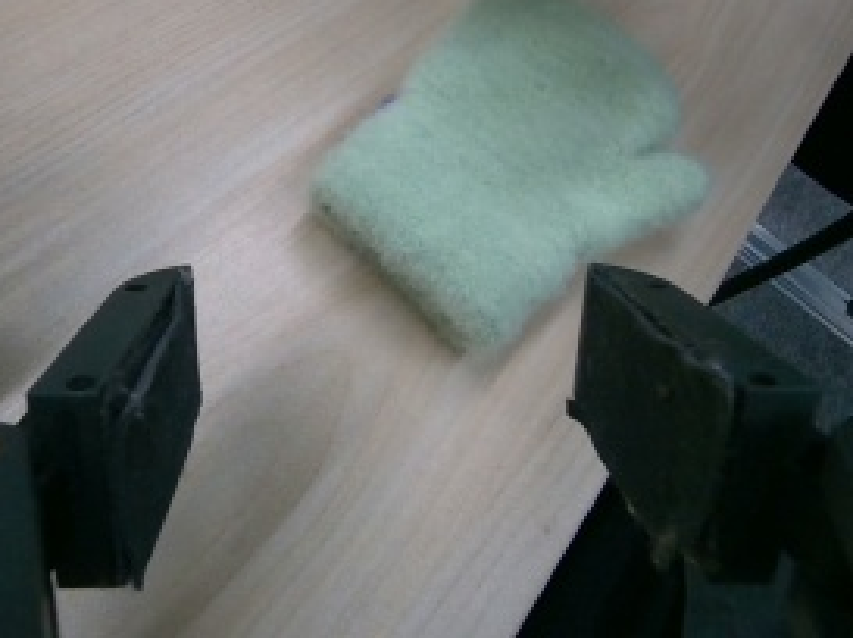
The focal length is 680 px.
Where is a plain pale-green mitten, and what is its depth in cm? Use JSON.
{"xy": [510, 173], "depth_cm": 16.2}
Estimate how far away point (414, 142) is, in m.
0.16
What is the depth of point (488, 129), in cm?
16.6
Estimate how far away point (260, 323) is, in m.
0.15
